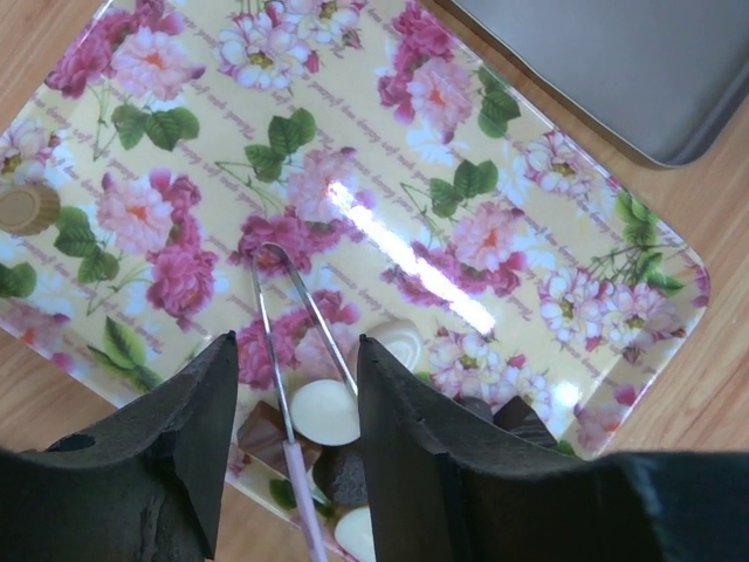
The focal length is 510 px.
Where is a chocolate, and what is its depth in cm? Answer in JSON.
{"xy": [338, 468], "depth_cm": 22.7}
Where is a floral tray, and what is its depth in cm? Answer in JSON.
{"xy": [301, 123], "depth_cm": 22.5}
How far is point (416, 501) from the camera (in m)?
0.07
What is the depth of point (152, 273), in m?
0.22
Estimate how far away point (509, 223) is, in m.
0.24
